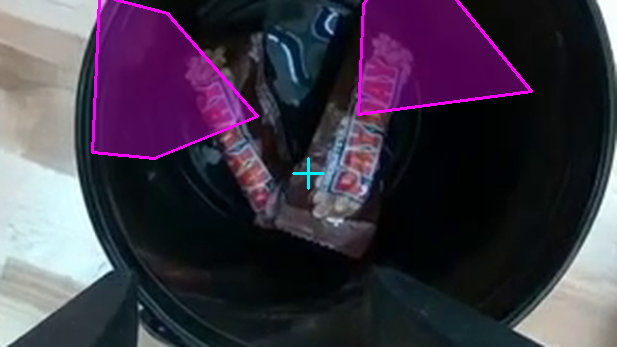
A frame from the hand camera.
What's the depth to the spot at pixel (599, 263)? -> about 13.0 inches
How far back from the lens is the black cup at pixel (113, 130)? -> about 7.7 inches
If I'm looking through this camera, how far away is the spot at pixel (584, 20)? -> about 7.7 inches
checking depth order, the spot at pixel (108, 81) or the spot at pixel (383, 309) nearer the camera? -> the spot at pixel (383, 309)
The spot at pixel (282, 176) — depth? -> about 11.1 inches
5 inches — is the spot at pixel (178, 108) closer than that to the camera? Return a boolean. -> false
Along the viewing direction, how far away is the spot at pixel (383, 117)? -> about 10.8 inches
